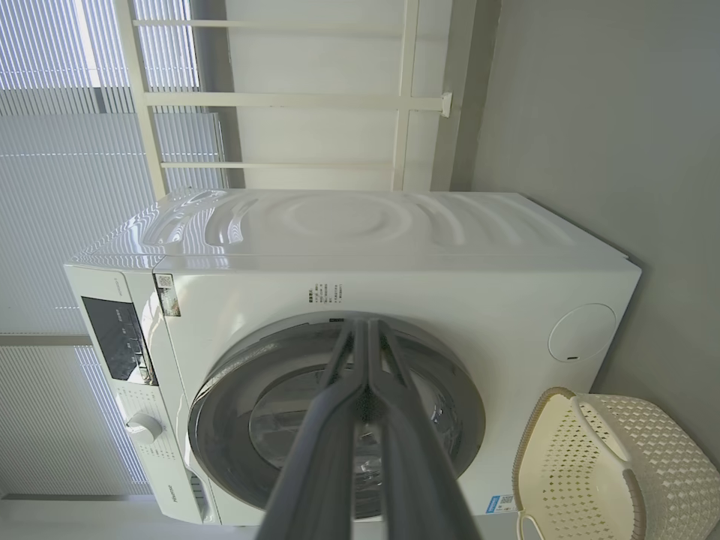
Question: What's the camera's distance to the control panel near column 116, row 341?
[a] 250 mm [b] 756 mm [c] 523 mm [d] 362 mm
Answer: c

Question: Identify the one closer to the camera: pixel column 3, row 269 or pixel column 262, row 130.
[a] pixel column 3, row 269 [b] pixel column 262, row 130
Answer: b

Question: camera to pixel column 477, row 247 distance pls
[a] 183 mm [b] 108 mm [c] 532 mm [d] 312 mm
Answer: c

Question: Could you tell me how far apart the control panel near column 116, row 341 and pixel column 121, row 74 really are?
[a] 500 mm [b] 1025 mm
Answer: b

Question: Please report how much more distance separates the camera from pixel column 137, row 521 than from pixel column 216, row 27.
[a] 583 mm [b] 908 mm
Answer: b

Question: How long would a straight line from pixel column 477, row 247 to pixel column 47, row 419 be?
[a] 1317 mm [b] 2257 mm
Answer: b

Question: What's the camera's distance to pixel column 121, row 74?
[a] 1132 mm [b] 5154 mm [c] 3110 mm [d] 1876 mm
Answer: a

